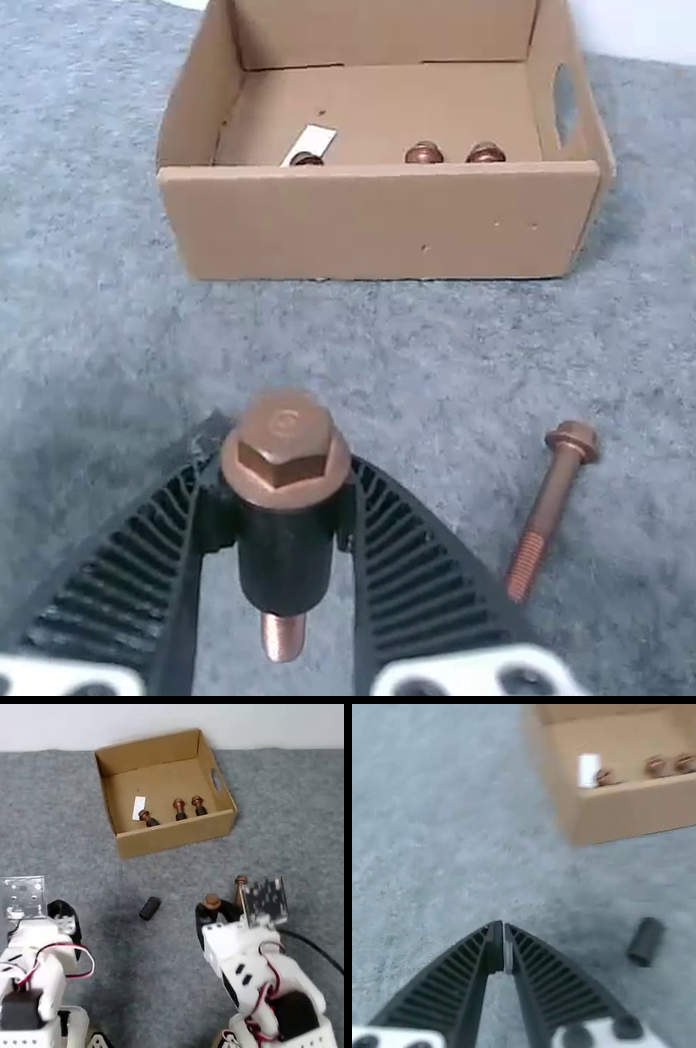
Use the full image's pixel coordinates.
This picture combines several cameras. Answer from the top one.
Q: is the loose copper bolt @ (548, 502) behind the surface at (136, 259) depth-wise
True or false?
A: false
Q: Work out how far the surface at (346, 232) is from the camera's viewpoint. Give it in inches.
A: ~11.5 in
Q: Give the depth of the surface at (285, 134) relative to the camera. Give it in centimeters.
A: ~37.6 cm
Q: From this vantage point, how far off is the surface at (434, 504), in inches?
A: ~10.2 in
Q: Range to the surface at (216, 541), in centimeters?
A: ~11.4 cm
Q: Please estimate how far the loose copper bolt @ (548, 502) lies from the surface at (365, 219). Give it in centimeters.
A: ~13.4 cm
